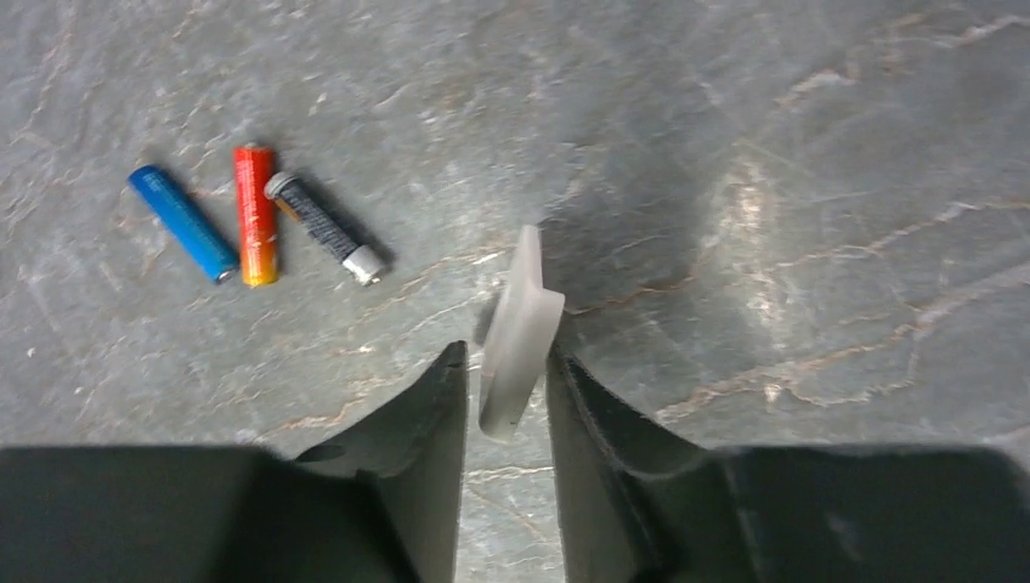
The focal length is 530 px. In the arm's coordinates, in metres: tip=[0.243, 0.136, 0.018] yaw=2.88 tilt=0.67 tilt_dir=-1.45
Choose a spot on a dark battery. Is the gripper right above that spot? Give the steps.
Dark battery: at (355, 255)
Going straight down, the gripper lands at: (507, 353)
Gap right in the picture ≈ -0.046 m
Gap up in the picture ≈ 0.026 m
Picture right, in the arm's axes = (cos(yaw), sin(yaw)) = (cos(2.88), sin(2.88)) = (-0.966, 0.259)
Picture up, in the arm's axes = (-sin(yaw), cos(yaw)) = (-0.259, -0.966)
Move = gap right · picture right + gap up · picture up = -0.046 · (-0.966, 0.259) + 0.026 · (-0.259, -0.966) = (0.038, -0.037) m
New position = tip + move = (0.243, 0.136) + (0.038, -0.037) = (0.281, 0.099) m
Distance to move = √(0.038² + (-0.037)²) = 0.053 m
Lined up (within 0.02 m)? 0.053 ≥ 0.02, so no
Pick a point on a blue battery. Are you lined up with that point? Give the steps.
Blue battery: at (176, 211)
Going straight down, the gripper lands at: (507, 353)
Gap right in the picture ≈ -0.111 m
Gap up in the picture ≈ 0.038 m
Picture right, in the arm's axes = (cos(yaw), sin(yaw)) = (cos(2.88), sin(2.88)) = (-0.966, 0.259)
Picture up, in the arm's axes = (-sin(yaw), cos(yaw)) = (-0.259, -0.966)
Move = gap right · picture right + gap up · picture up = -0.111 · (-0.966, 0.259) + 0.038 · (-0.259, -0.966) = (0.097, -0.065) m
New position = tip + move = (0.243, 0.136) + (0.097, -0.065) = (0.340, 0.071) m
Distance to move = √(0.097² + (-0.065)²) = 0.117 m
Lined up (within 0.02 m)? 0.117 ≥ 0.02, so no
